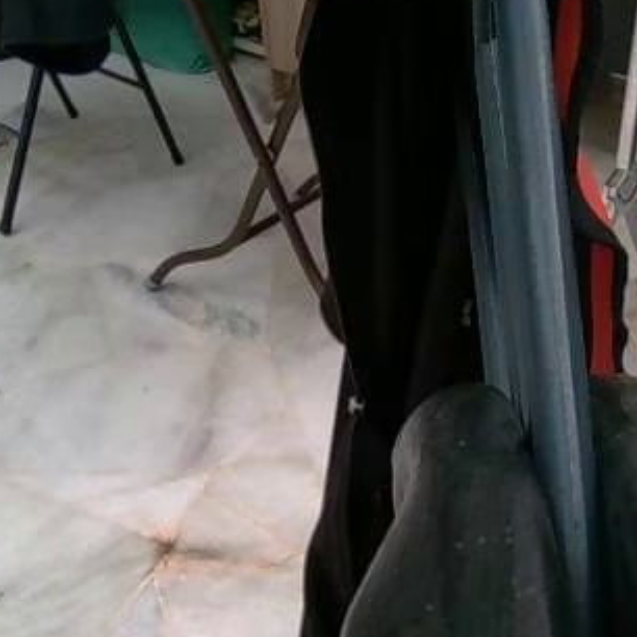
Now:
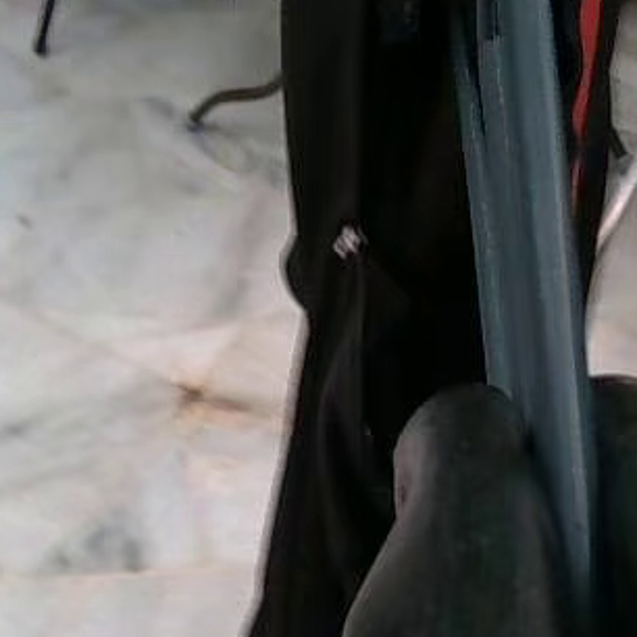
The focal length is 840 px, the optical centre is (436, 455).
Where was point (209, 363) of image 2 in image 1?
[180, 514]
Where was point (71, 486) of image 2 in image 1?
out of view
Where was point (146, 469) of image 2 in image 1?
[123, 627]
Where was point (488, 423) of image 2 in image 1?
on the gripper
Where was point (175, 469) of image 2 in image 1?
[152, 624]
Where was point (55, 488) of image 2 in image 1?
out of view
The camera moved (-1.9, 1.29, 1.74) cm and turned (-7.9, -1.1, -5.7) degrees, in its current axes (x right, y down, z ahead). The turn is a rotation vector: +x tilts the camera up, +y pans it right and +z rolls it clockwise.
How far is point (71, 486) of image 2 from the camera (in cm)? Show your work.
Same point in image 1: out of view, so can't triangulate
Depth ≈ 104.8 cm
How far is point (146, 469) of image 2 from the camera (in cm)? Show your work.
Same point in image 1: (123, 627)
Lens distortion: small
Without the rotation = (123, 627) rotated by (7.9, 1.1, 5.7) degrees = (137, 478)
Shift in x = 137 - 146 = -9 px, too small to triangulate
Depth ≈ 106.6 cm
